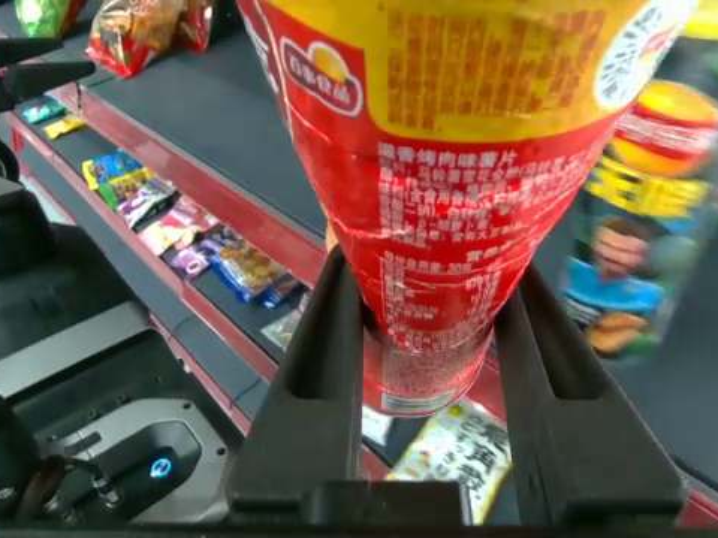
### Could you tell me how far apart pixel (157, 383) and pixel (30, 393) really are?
9.9 cm

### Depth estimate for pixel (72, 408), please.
42.0 cm

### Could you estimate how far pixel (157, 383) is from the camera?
44.6 cm

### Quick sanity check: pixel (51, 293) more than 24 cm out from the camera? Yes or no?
Yes

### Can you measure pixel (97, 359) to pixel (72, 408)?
5.0 cm

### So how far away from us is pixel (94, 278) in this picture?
52.2 cm

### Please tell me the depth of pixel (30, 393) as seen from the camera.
42.5 cm

